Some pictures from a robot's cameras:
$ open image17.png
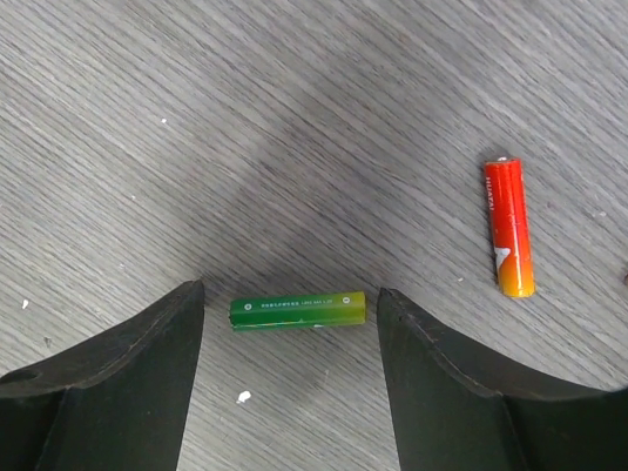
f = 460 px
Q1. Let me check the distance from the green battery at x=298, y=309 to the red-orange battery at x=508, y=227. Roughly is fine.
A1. approx 3 in

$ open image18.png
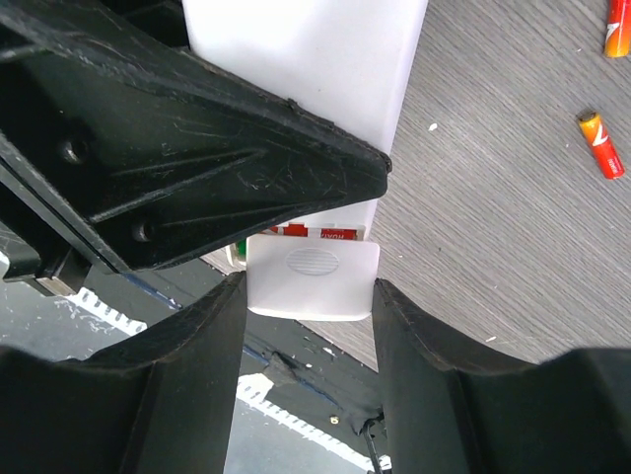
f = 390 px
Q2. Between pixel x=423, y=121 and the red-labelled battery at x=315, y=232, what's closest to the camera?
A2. It's the red-labelled battery at x=315, y=232.

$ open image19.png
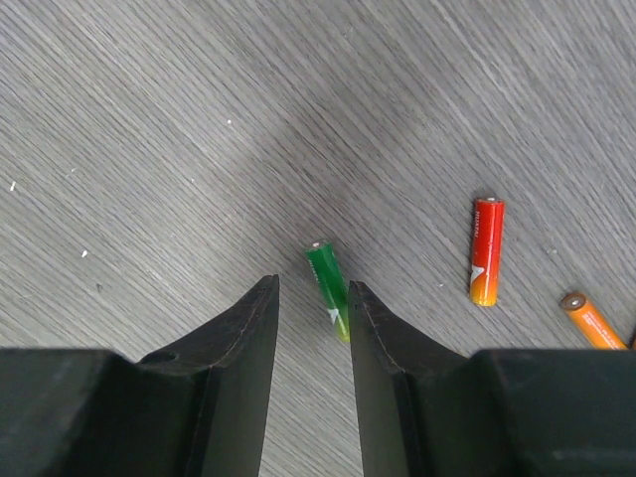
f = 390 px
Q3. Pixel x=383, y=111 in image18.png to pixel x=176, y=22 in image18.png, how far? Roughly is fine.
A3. Approximately 2 in.

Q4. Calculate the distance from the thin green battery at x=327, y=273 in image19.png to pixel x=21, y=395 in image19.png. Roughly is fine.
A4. Straight line: 5 in.

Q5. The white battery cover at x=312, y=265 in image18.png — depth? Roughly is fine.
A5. 6 in from the camera.

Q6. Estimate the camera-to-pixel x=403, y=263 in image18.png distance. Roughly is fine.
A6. Estimated at 11 in.

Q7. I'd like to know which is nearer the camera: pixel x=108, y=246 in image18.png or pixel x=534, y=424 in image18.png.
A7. Pixel x=534, y=424 in image18.png.

